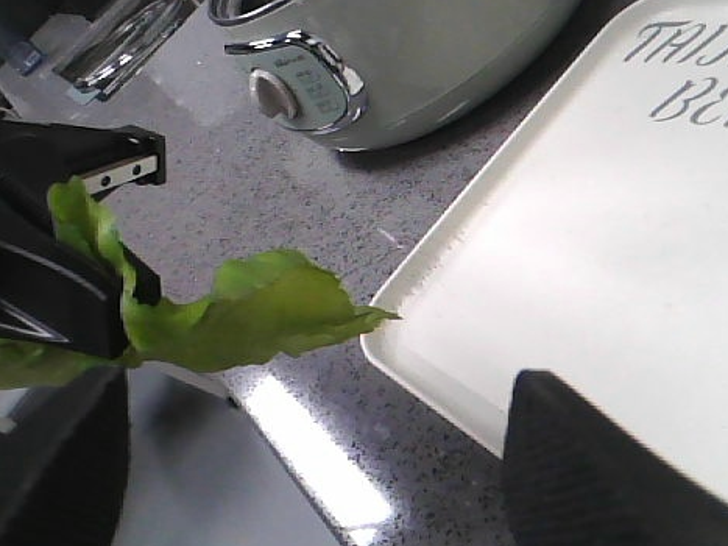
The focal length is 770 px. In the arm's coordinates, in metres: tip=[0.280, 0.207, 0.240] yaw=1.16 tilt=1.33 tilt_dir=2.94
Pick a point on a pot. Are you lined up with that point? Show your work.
Pot: at (379, 5)
Going straight down, the gripper lands: below the picture
Error right in the picture ~ -0.020 m
Error up in the picture ~ 0.332 m
Picture right, in the arm's axes = (cos(yaw), sin(yaw)) = (cos(1.16), sin(1.16)) = (0.399, 0.917)
Picture up, in the arm's axes = (-sin(yaw), cos(yaw)) = (-0.917, 0.399)
Move = error right * picture right + error up * picture up = -0.020 * (0.399, 0.917) + 0.332 * (-0.917, 0.399) = (-0.312, 0.114) m
New position = tip + move = (0.280, 0.207) + (-0.312, 0.114) = (-0.032, 0.321) m
Distance to move = sqrt((-0.312)**2 + 0.114**2) = 0.332 m
Lined up (within 0.02 m)? 0.332 >= 0.02, so no
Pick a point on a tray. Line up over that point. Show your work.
Tray: at (629, 251)
Going straight down, the gripper lands: below the picture
Error right in the picture ~ 0.031 m
Error up in the picture ~ 0.184 m
Picture right, in the arm's axes = (cos(yaw), sin(yaw)) = (cos(1.16), sin(1.16)) = (0.399, 0.917)
Picture up, in the arm's axes = (-sin(yaw), cos(yaw)) = (-0.917, 0.399)
Move = error right * picture right + error up * picture up = 0.031 * (0.399, 0.917) + 0.184 * (-0.917, 0.399) = (-0.156, 0.102) m
New position = tip + move = (0.280, 0.207) + (-0.156, 0.102) = (0.124, 0.309) m
Distance to move = sqrt((-0.156)**2 + 0.102**2) = 0.186 m
Lined up before the move (within 0.02 m)? 0.186 >= 0.02, so no
